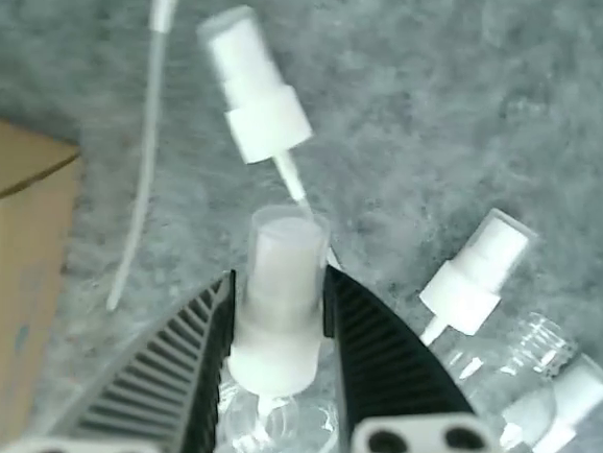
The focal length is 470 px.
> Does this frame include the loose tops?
yes
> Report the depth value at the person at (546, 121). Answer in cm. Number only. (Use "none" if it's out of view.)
none
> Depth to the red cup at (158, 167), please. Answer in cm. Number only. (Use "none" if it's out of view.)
none
